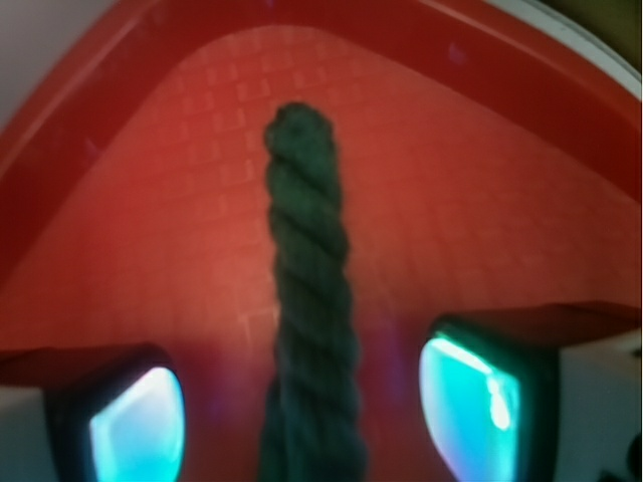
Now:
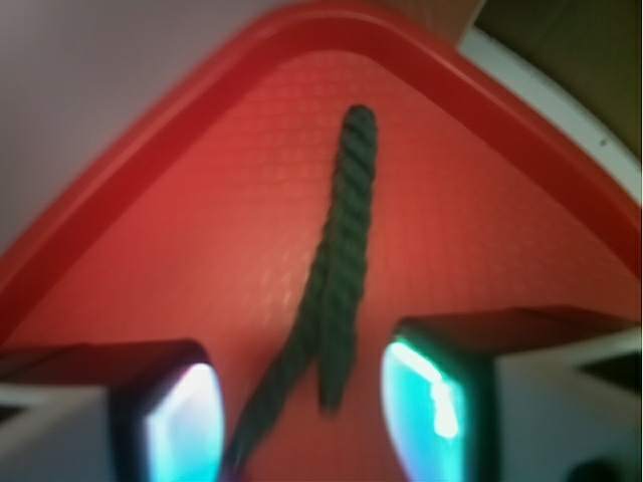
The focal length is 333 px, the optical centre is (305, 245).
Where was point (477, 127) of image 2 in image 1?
[515, 109]
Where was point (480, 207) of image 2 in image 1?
[548, 246]
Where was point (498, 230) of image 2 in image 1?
[584, 282]
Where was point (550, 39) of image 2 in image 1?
out of view
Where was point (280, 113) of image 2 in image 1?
[186, 140]
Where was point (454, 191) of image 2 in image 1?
[500, 225]
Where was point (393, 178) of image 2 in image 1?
[391, 220]
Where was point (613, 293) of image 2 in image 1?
out of view
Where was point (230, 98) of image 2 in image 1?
[102, 131]
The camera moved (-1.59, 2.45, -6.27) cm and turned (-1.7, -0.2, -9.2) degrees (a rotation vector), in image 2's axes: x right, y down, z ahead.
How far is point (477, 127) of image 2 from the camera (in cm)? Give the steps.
Match in image 1: (515, 109)
Lens distortion: too large to triangulate
Depth ~ 14.8 cm
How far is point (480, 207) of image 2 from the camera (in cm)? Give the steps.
Match in image 1: (548, 246)
Lens distortion: too large to triangulate
Depth ~ 14.3 cm
